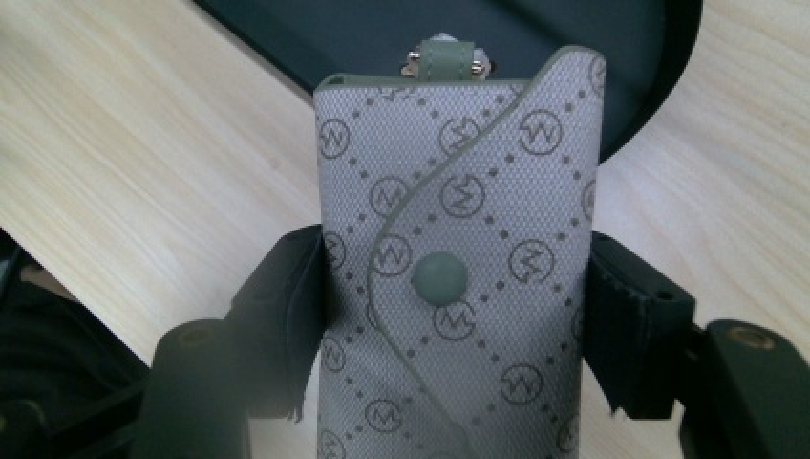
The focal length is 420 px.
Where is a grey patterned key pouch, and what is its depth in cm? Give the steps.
Pixel: (459, 157)
Endpoints: (327, 251), (587, 251)
Size in the image = 587 - 327 = 260 px
Physical size: about 5.1 cm
Distance = focal length * physical size / size in the image = 420 * 5.1 / 260 = 8.2 cm
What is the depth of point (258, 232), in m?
0.234
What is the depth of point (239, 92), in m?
0.229
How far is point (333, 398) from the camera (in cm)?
8.7
